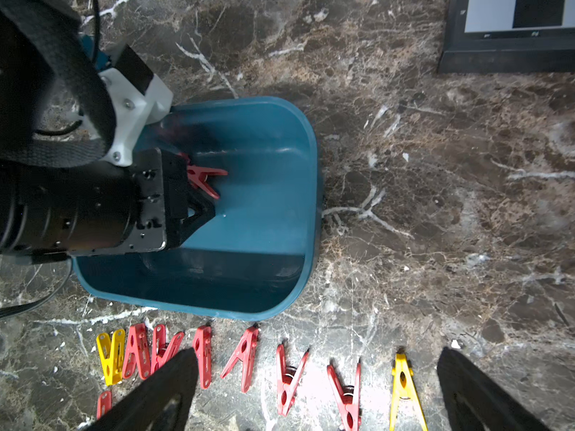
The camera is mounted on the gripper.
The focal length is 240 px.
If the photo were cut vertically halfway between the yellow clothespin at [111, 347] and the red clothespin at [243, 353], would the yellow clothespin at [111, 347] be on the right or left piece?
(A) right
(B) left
B
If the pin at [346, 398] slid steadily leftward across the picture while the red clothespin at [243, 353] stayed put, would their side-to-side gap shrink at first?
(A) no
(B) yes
B
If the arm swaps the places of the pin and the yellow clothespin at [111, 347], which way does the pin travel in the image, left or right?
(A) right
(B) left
B
